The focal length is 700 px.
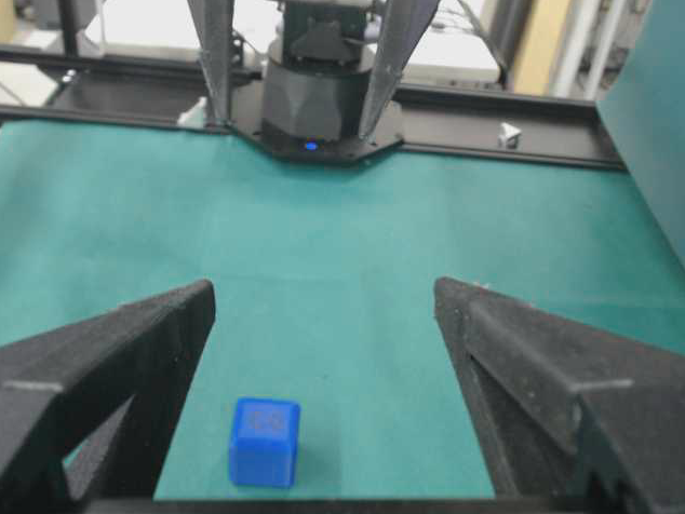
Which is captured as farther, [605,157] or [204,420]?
[605,157]

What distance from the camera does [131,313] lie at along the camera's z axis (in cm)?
12.3

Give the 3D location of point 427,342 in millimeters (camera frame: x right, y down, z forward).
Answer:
(66, 66, 545)

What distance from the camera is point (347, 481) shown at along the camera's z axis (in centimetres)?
43.2

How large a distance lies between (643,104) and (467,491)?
1.728 feet

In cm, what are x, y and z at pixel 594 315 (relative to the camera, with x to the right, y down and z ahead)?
(21.3, 5.0, 59.6)

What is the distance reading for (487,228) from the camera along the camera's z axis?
67.5 cm

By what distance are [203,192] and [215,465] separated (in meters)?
0.309

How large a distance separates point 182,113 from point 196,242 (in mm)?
247

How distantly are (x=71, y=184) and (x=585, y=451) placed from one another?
62.5 cm

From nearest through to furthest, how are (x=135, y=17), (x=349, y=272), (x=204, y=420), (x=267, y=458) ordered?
(x=267, y=458), (x=204, y=420), (x=349, y=272), (x=135, y=17)

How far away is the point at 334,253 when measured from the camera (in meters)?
0.618

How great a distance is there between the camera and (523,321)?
0.117m

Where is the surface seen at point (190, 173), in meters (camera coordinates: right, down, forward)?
(-0.148, -0.082, 0.687)

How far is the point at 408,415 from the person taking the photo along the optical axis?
0.484m

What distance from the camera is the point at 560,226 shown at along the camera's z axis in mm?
692

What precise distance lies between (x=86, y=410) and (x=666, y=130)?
742 millimetres

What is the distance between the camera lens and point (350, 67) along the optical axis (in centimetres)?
71.8

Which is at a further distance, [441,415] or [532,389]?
[441,415]

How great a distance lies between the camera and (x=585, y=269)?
2.116ft

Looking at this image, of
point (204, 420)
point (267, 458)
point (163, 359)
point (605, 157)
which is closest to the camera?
point (163, 359)

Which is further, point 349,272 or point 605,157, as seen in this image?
point 605,157

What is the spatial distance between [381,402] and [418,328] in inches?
3.40
